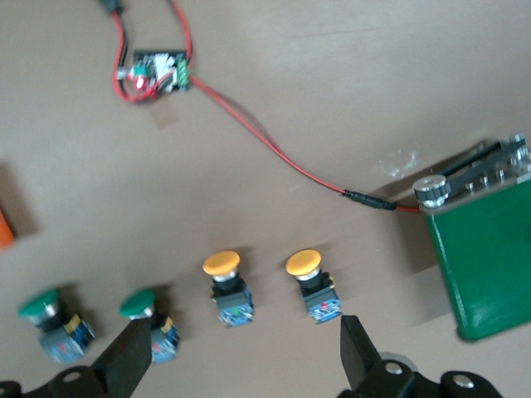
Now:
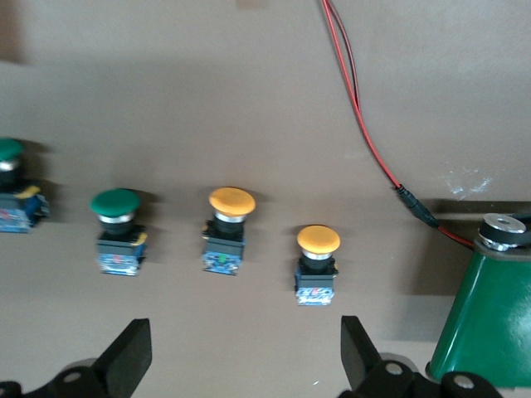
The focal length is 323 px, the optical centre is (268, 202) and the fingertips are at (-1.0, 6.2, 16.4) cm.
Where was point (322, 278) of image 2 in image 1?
[322, 293]
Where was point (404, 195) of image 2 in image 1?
[352, 196]
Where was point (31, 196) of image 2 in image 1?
[77, 324]
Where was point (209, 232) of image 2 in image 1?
[215, 295]
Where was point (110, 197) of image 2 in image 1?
[132, 300]
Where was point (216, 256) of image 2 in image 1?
[229, 312]
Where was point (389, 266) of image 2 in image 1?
[379, 257]
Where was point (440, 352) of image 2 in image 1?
[458, 316]
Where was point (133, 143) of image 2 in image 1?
[132, 252]
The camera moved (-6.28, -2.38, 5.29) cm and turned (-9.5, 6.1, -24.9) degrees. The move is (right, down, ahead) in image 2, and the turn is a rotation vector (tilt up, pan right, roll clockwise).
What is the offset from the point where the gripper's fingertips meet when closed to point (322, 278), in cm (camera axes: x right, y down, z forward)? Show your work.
Match in image 1: (322, 293)
Lens distortion: small
Corrected for the turn = (322, 293) rotated by (9.5, -6.1, 24.9) degrees = (257, 245)
Parallax in x = 257 − 322 = -65 px
Pixels from centre = 257 − 268 = -11 px
Depth = (focal length × move right − pixels from centre × move ahead) / parallax = (323 × (-6.28) − (-11) × 5.29) / (-65) = (-2028.44 − (-58.19)) / (-65) = -1970.25 / (-65) = 30.3 cm
Right of the camera = (x − centre x) × depth / focal length = (322 − 268) × 30.3 / 323 = 5.1 cm
Down from the camera = (y − centre y) × depth / focal length = (278 − 202) × 30.3 / 323 = 7.1 cm
Offset = (right, down, depth) − fingertips = (5.1, 7.1, 30.3) − (-1.0, 6.2, 16.4) = (6.1, 0.9, 13.9) cm
Between the fingers? no
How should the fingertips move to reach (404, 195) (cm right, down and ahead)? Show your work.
Match in image 1: (352, 196)
Lens distortion: small
Corrected for the turn = (352, 196) rotated by (9.5, -6.1, 24.9) degrees = (324, 173)
Parallax in x = 324 − 404 = -80 px
Pixels from centre = 324 − 268 = 56 px
Depth = (focal length × move right − pixels from centre × move ahead) / parallax = (323 × (-6.28) − 56 × 5.29) / (-80) = (-2028.44 − 296.24) / (-80) = -2324.68 / (-80) = 29.1 cm
Right of the camera ≈ 12.4 cm
Down from the camera ≈ -0.7 cm
Offset = (right, down, depth) − fingertips = (12.4, -0.7, 29.1) − (-1.0, 6.2, 16.4) = (13.4, -6.9, 12.7) cm
Between the fingers? no
